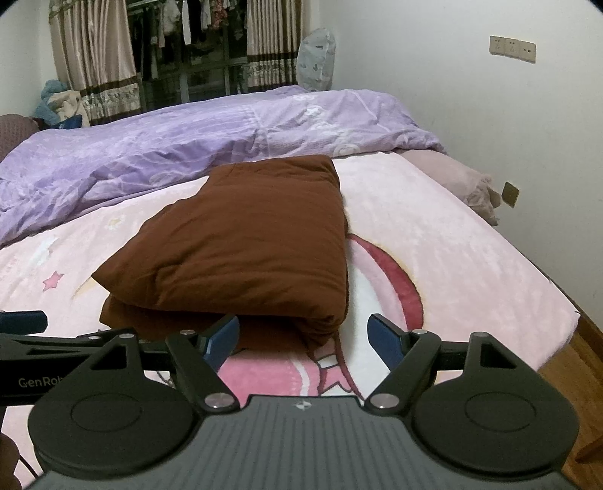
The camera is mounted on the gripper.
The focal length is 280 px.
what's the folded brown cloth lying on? the bed
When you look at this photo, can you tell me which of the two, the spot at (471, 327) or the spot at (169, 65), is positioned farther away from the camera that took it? spot at (169, 65)
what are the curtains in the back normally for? They cover a window to block light and give privacy.
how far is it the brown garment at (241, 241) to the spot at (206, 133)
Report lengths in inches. 22.7
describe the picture A black robot gripper faces a bed with a pink patterned sheet, a folded brown cloth and a rumpled purple cover, with curtains and hanging clothes behind it.
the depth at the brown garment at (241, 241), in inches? 10.9
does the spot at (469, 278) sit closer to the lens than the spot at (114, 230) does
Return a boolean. true
